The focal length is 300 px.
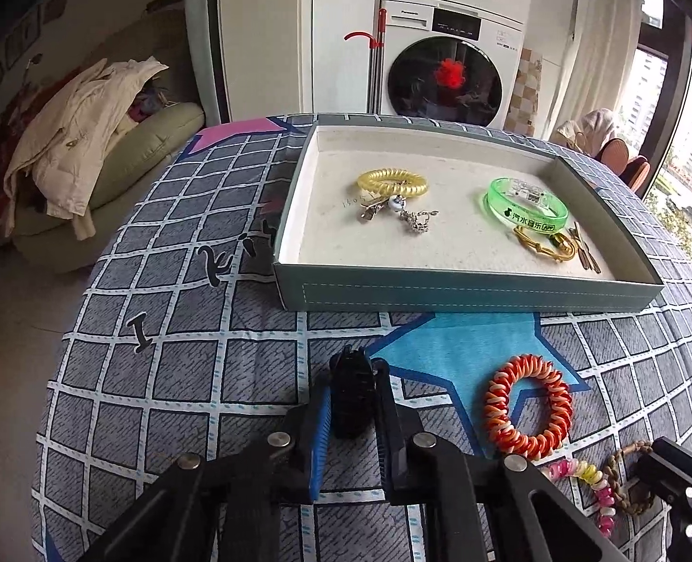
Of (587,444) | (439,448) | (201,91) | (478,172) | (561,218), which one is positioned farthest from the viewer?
(201,91)

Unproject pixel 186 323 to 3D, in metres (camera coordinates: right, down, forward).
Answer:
(-0.091, 0.023, 0.150)

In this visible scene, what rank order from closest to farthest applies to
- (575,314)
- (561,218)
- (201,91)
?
(575,314), (561,218), (201,91)

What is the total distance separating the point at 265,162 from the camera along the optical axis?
279 millimetres

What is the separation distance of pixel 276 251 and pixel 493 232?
160 mm

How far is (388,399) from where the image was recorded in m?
0.097

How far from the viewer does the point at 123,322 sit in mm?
152

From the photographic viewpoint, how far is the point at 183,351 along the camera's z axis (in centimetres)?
13.9

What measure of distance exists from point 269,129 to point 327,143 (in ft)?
0.412

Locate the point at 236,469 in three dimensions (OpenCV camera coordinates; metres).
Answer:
(-0.029, 0.048, 0.061)

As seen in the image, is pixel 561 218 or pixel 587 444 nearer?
pixel 587 444

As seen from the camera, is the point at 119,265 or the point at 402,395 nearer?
the point at 402,395

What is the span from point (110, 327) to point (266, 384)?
0.124 metres

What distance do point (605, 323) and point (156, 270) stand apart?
0.329m

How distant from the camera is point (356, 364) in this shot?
0.115m

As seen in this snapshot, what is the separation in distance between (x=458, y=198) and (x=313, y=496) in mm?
235

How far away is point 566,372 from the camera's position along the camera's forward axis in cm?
12.9

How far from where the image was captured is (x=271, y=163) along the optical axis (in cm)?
27.6

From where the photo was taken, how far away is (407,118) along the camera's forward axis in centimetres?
37.8

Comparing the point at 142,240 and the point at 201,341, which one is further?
the point at 142,240

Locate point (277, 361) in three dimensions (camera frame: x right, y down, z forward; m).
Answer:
(-0.033, 0.038, 0.136)

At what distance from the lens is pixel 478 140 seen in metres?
0.273

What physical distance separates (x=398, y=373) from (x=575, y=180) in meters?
0.306
